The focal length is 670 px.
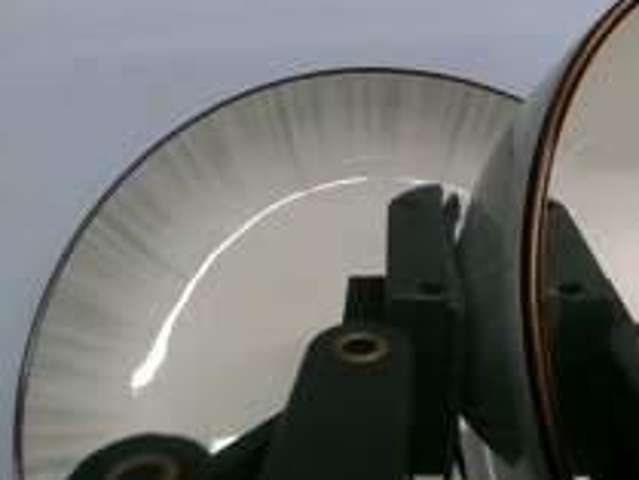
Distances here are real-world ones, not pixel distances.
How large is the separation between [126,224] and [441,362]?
0.123 meters

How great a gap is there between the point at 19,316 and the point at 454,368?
15.4 cm

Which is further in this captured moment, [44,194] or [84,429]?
[44,194]

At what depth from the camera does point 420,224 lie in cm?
9.5

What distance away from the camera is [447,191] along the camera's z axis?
0.692 ft

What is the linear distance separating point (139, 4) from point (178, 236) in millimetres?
104

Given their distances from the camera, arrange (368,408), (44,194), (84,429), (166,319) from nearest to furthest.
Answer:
(368,408) < (84,429) < (166,319) < (44,194)

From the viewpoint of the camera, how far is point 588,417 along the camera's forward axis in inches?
2.73

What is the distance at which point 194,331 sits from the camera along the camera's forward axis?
0.190 metres

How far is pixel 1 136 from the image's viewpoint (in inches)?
8.68

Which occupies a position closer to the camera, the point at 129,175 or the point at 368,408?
the point at 368,408

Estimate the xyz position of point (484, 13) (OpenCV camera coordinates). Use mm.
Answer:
(67, -92, 258)

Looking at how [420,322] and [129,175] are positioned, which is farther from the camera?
[129,175]

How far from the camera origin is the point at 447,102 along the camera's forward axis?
202 mm

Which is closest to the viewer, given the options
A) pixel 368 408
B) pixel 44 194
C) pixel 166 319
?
pixel 368 408

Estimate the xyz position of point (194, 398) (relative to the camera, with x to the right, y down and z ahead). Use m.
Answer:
(-0.032, 0.042, 0.183)

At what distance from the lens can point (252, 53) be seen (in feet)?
0.790

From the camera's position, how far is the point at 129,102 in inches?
8.99

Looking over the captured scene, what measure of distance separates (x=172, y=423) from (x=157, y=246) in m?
0.047

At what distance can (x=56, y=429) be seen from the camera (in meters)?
0.163

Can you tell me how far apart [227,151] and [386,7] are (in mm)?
104

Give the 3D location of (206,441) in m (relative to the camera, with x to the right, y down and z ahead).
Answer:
(-0.028, 0.052, 0.179)

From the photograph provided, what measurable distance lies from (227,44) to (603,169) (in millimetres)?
158
